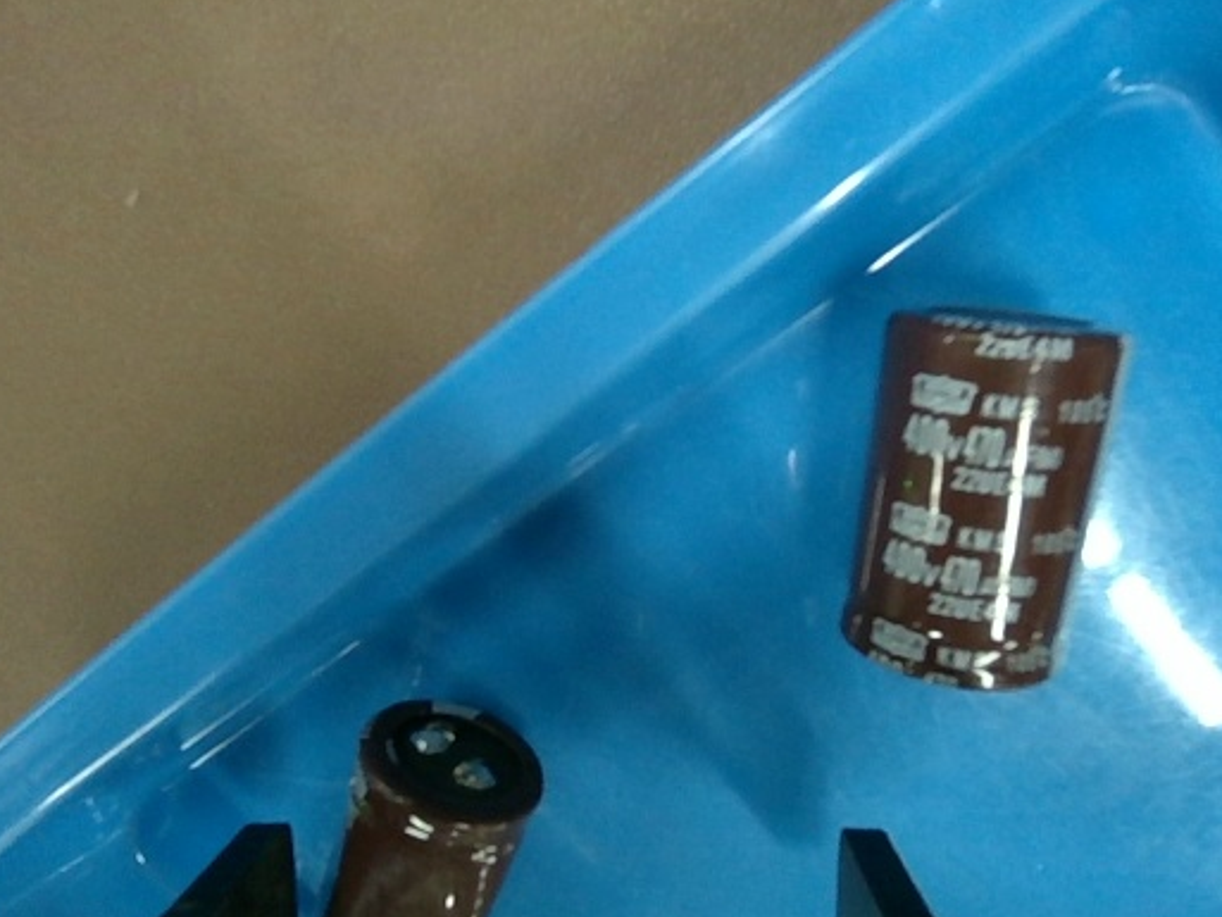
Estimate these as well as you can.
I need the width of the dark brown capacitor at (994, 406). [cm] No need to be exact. 3 centimeters.
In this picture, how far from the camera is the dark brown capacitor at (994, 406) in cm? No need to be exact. 11 centimeters.
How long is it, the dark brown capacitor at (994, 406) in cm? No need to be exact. 5 centimeters.
